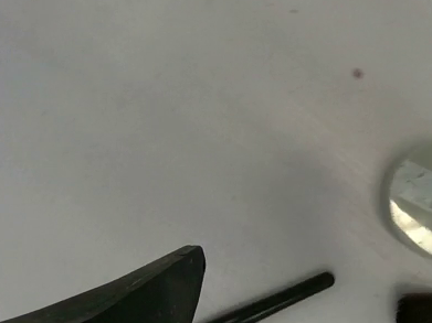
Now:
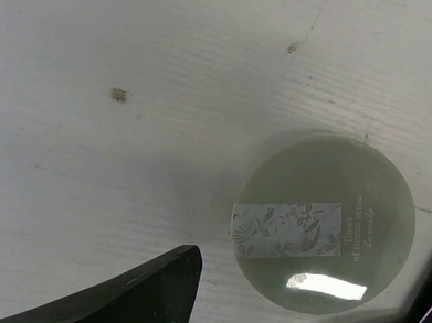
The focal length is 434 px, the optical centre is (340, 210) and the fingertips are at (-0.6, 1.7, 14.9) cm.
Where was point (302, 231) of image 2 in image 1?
out of view
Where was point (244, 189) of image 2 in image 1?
[416, 153]
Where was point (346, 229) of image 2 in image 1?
out of view
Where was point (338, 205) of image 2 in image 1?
out of view
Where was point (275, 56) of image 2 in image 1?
out of view
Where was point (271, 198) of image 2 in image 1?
[428, 165]
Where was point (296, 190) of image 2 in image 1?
out of view
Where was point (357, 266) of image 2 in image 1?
out of view
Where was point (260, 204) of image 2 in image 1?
[420, 166]
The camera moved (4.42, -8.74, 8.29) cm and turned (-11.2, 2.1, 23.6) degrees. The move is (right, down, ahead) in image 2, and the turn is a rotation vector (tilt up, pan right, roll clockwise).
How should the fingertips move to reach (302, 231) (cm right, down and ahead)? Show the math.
Same point in image 1: out of view, so can't triangulate
Estimated depth ≈ 17.2 cm
Right of the camera = (x - centre x) × depth / focal length = (302 - 340) × 17.2 / 434 = -1.5 cm
Down from the camera = (y - centre y) × depth / focal length = (231 - 210) × 17.2 / 434 = 0.8 cm
Offset = (right, down, depth) - fingertips = (-1.5, 0.8, 17.2) - (-0.6, 1.7, 14.9) = (-0.9, -0.9, 2.3) cm
If I closed now, would that point be between the fingertips? no
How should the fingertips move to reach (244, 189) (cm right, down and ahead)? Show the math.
Same point in image 1: (416, 153)
Lens distortion: small
With the camera's turn undone = (416, 153) rotated by (11.2, -2.1, -23.6) degrees = (355, 42)
Disparity in y = 42 - 189 = -147 px
Pixels from centre = 42 - 210 = -168 px
Depth = (focal length × move down - pixels from centre × move ahead) / disparity = (434 × (-8.74) - (-168) × 8.29) / (-147) = (-3793.16 - (-1392.72)) / (-147) = -2400.44 / (-147) = 16.3 cm
Right of the camera = (x - centre x) × depth / focal length = (244 - 340) × 16.3 / 434 = -3.6 cm
Down from the camera = (y - centre y) × depth / focal length = (189 - 210) × 16.3 / 434 = -0.8 cm
Offset = (right, down, depth) - fingertips = (-3.6, -0.8, 16.3) - (-0.6, 1.7, 14.9) = (-3.0, -2.5, 1.4) cm
If I closed now, would that point be between the fingertips? no
